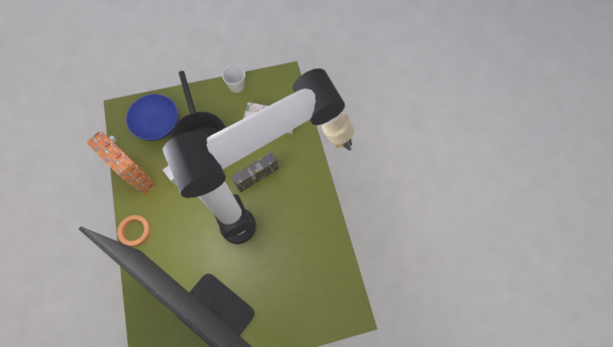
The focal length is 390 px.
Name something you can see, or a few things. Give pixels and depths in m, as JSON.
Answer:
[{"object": "monitor", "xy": [183, 299], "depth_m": 1.032}, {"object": "cup", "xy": [233, 77], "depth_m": 1.573}, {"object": "box", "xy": [121, 163], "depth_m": 1.218}]

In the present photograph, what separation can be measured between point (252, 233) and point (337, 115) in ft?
1.86

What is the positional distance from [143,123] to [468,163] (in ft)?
5.62

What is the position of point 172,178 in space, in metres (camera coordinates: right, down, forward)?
(-0.476, 0.017, 1.384)

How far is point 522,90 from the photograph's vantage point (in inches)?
94.30

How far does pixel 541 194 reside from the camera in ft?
7.12

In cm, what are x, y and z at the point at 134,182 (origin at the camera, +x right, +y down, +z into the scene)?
(-57.5, 3.0, 130.6)

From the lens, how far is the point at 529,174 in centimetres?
220.8

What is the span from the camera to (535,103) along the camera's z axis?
7.763 ft

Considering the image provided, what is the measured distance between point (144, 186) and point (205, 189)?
67.3 cm

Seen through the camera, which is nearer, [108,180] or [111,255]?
[111,255]

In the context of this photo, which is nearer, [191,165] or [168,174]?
[191,165]

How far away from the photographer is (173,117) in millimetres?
1504

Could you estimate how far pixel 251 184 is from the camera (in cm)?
142.8

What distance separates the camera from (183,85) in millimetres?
1421

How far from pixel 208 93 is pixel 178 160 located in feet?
2.85

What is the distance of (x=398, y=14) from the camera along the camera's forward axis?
2.57m

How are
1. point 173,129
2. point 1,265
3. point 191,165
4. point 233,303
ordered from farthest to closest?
1. point 1,265
2. point 173,129
3. point 233,303
4. point 191,165
